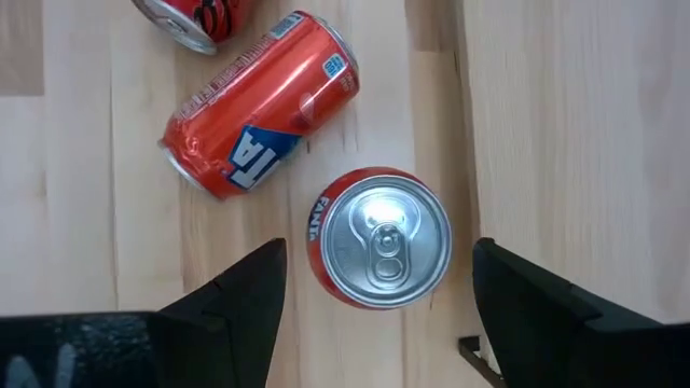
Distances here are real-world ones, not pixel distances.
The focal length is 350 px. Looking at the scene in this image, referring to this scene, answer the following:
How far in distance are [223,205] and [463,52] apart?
197 mm

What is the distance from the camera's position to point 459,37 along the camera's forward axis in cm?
23.8

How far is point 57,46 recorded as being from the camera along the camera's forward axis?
237 mm

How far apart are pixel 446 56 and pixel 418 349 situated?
22.7 centimetres

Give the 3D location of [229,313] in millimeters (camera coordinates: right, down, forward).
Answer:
(-22, 21, 62)

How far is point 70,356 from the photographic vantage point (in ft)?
0.115

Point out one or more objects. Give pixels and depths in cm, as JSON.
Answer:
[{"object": "upright orange can", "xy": [380, 239], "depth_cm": 13.7}]

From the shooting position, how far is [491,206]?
0.229 m

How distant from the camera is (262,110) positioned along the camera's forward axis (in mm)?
192

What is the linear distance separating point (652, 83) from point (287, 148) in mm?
264

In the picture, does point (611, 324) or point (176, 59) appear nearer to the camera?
point (611, 324)

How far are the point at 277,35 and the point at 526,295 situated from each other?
188 millimetres

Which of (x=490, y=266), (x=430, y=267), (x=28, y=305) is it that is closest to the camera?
(x=490, y=266)

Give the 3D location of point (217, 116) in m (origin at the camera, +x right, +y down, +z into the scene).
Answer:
(-0.072, -0.043, 0.188)

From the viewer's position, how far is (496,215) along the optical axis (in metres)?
0.228

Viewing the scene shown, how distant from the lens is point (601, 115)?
0.787 feet

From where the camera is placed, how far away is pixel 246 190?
8.28 inches

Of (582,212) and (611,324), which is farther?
(582,212)
